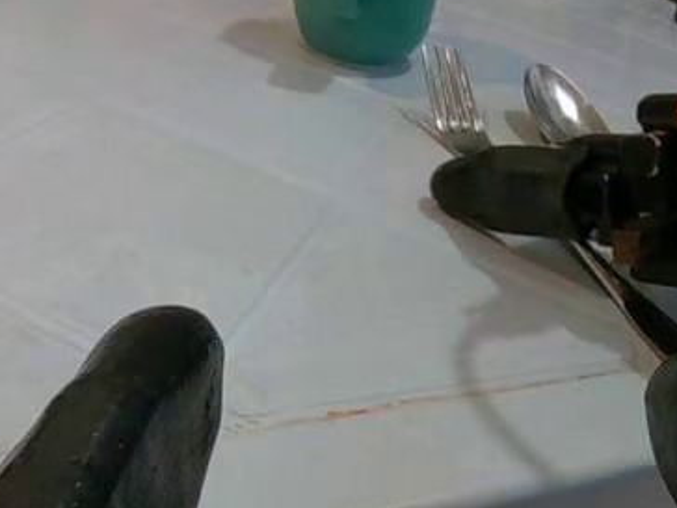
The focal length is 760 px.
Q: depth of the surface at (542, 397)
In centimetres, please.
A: Around 19.4 cm.
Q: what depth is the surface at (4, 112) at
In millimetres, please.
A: Depth: 284 mm.
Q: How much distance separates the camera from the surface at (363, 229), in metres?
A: Its depth is about 0.253 m.
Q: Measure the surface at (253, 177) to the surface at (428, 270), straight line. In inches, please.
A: Roughly 2.9 in.
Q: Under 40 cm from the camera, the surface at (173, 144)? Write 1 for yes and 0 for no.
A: 1
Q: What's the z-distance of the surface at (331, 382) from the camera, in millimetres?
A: I'd estimate 186 mm.
